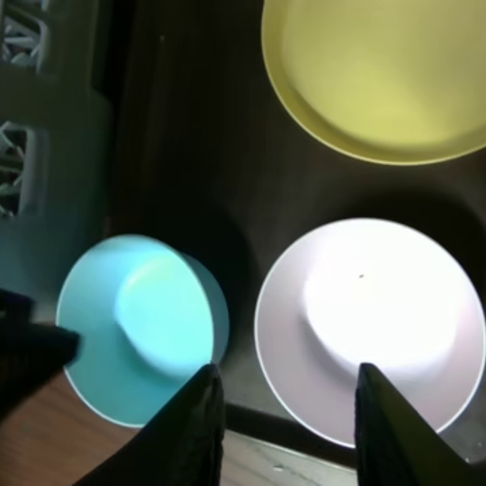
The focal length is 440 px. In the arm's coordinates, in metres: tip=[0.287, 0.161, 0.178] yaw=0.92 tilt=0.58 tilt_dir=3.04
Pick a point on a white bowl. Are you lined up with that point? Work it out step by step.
White bowl: at (370, 301)
Where the gripper would land: (382, 315)
Offset right in the picture ~ -0.007 m
Offset up in the picture ~ 0.007 m
Picture right, in the arm's axes = (cos(yaw), sin(yaw)) = (cos(0.92), sin(0.92)) = (0.606, 0.796)
Picture up, in the arm's axes = (-sin(yaw), cos(yaw)) = (-0.796, 0.606)
Move = offset right * picture right + offset up * picture up = -0.007 * (0.606, 0.796) + 0.007 * (-0.796, 0.606) = (-0.010, -0.001) m
New position = tip + move = (0.287, 0.161) + (-0.010, -0.001) = (0.277, 0.160) m
Distance to move = sqrt((-0.010)**2 + (-0.001)**2) = 0.010 m
Lined up (within 0.02 m)? 0.010 < 0.02, so yes
